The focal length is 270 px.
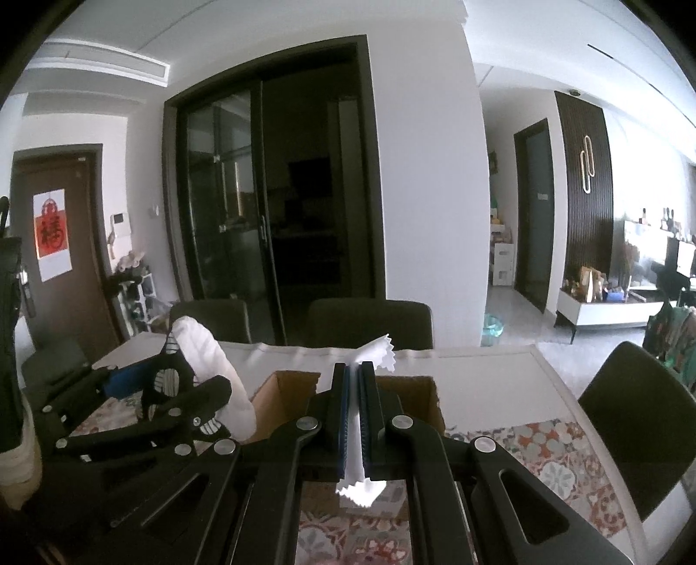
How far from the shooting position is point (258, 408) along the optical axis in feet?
1.040

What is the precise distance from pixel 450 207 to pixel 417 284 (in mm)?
465

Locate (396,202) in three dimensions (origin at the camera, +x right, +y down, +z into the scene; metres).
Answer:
(0.233, -0.507, 1.334)

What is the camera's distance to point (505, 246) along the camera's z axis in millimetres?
3097

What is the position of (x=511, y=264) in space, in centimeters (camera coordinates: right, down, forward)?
(214.7, -47.5, 314.3)

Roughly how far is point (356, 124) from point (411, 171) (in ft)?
1.565

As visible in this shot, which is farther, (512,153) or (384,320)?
(512,153)

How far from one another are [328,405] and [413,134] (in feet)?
4.798

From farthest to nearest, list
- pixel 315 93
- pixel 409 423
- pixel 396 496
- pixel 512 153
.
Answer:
pixel 512 153 → pixel 315 93 → pixel 396 496 → pixel 409 423

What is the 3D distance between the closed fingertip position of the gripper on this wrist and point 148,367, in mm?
131

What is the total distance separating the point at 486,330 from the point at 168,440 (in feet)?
6.312

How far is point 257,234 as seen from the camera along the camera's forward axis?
1.644 m

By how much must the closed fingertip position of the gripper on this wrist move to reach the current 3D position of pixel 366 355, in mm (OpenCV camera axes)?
(6, -6, 14)

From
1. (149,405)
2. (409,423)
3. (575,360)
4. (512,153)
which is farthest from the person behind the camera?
(512,153)

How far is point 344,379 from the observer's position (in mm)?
107

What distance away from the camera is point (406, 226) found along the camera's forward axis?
1.370 meters

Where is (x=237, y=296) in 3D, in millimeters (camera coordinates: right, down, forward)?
(-839, -19, 1846)

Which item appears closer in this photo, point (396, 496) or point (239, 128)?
point (396, 496)

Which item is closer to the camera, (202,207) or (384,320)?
(384,320)

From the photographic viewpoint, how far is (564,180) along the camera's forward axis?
1.692 m

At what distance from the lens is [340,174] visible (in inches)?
58.66

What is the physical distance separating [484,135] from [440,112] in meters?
0.268

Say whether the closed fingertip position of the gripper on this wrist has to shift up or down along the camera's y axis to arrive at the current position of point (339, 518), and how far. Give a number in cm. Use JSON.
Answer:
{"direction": "down", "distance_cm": 26.2}

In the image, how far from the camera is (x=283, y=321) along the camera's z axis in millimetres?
1863

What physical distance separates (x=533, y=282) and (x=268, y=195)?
3.064m

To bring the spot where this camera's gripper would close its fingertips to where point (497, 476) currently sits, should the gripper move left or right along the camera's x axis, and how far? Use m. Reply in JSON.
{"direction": "right", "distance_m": 0.037}

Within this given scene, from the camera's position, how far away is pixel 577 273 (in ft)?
6.158
